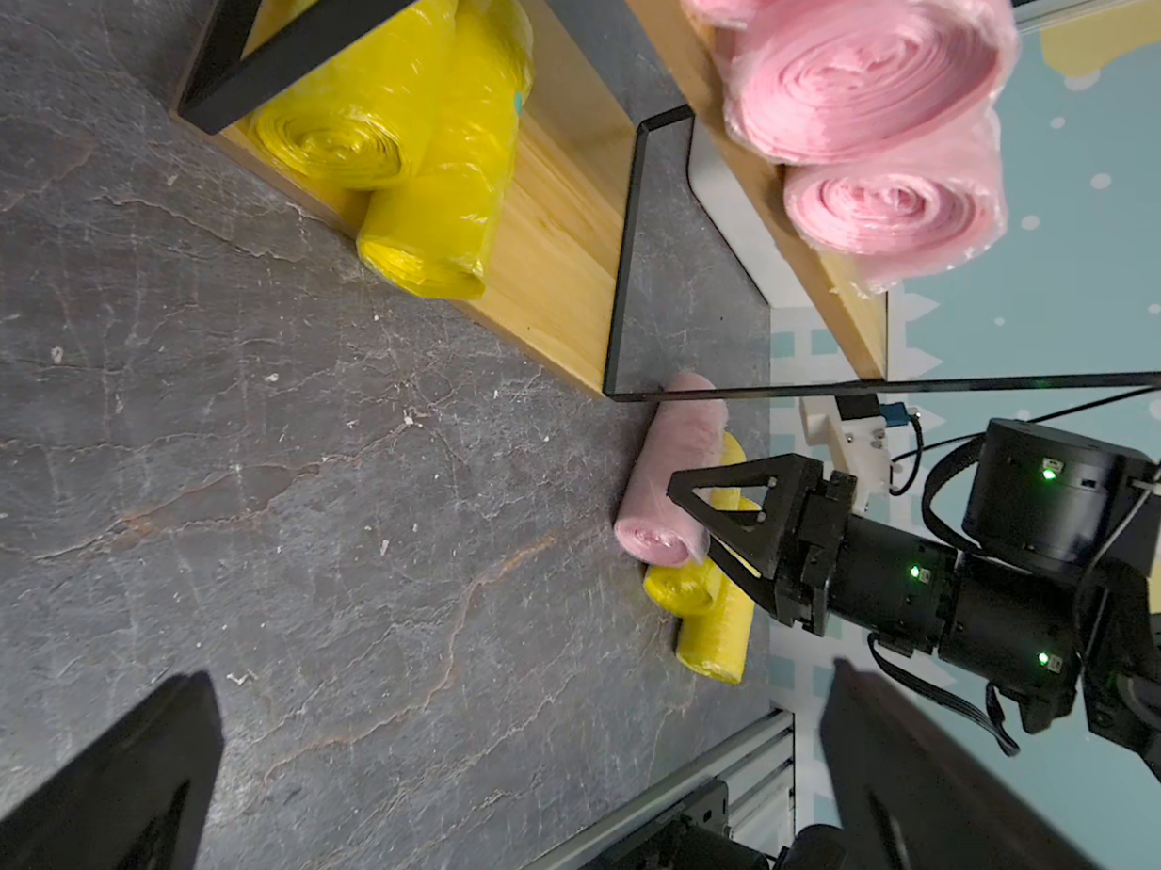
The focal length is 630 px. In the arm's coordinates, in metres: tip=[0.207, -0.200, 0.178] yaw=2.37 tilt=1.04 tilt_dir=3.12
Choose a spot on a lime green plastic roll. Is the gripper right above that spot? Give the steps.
Lime green plastic roll: at (431, 220)
Spot straight below the gripper: (512, 715)
Offset right in the picture: about 0.088 m, ignoring height (the point only appears left of the landing spot because of the viewpoint)
Offset up in the picture: about 0.125 m
Picture right, in the arm's axes = (cos(yaw), sin(yaw)) = (cos(2.37), sin(2.37)) = (-0.717, 0.697)
Picture up, in the arm's axes = (-sin(yaw), cos(yaw)) = (-0.697, -0.717)
Move = offset right * picture right + offset up * picture up = 0.088 * (-0.717, 0.697) + 0.125 * (-0.697, -0.717) = (-0.150, -0.028) m
Goal = tip + move = (0.207, -0.200) + (-0.150, -0.028) = (0.057, -0.228) m
Length of the move = sqrt((-0.150)^2 + (-0.028)^2) = 0.153 m
Lined up (within 0.02 m)? 0.153 >= 0.02, so no
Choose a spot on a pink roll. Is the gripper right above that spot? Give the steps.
Pink roll: at (657, 534)
Spot straight below the gripper: (512, 715)
Offset right in the picture: about 0.310 m
Offset up in the picture: about -0.007 m, ignoring height (the point only appears above the landing spot because of the viewpoint)
Picture right, in the arm's axes = (cos(yaw), sin(yaw)) = (cos(2.37), sin(2.37)) = (-0.717, 0.697)
Picture up, in the arm's axes = (-sin(yaw), cos(yaw)) = (-0.697, -0.717)
Move = offset right * picture right + offset up * picture up = 0.310 * (-0.717, 0.697) + (-0.007) * (-0.697, -0.717) = (-0.217, 0.221) m
Goal = tip + move = (0.207, -0.200) + (-0.217, 0.221) = (-0.010, 0.021) m
Length of the move = sqrt((-0.217)^2 + 0.221^2) = 0.310 m
Lined up (within 0.02 m)? 0.310 >= 0.02, so no
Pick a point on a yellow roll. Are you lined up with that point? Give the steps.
Yellow roll: at (349, 126)
Spot straight below the gripper: (512, 715)
Offset right in the picture: about 0.046 m, ignoring height (the point only appears left of the landing spot because of the viewpoint)
Offset up in the picture: about 0.144 m
Picture right, in the arm's axes = (cos(yaw), sin(yaw)) = (cos(2.37), sin(2.37)) = (-0.717, 0.697)
Picture up, in the arm's axes = (-sin(yaw), cos(yaw)) = (-0.697, -0.717)
Move = offset right * picture right + offset up * picture up = 0.046 * (-0.717, 0.697) + 0.144 * (-0.697, -0.717) = (-0.133, -0.071) m
Goal = tip + move = (0.207, -0.200) + (-0.133, -0.071) = (0.074, -0.271) m
Length of the move = sqrt((-0.133)^2 + (-0.071)^2) = 0.151 m
Lined up (within 0.02 m)? 0.151 >= 0.02, so no
